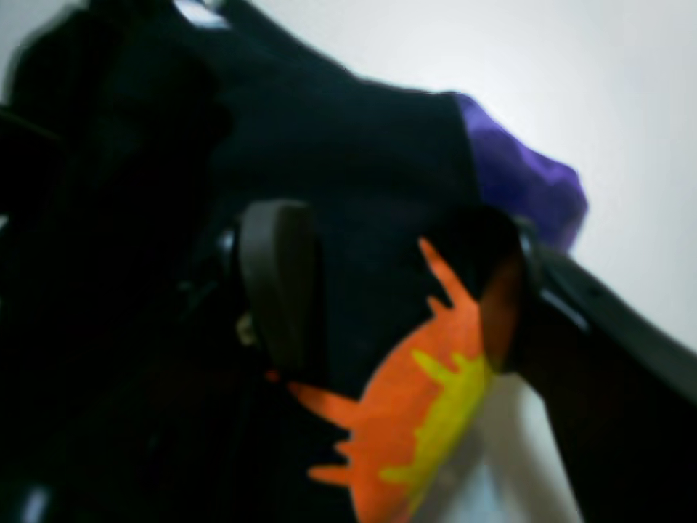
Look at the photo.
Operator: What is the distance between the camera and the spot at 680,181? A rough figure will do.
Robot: 5 inches
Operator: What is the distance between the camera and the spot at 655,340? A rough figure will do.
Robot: 2 inches
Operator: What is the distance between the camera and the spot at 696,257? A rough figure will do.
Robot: 5 inches
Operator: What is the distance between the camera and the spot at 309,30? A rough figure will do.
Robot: 8 inches
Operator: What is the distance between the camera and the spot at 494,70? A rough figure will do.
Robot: 7 inches
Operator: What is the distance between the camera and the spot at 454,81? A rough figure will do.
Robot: 7 inches
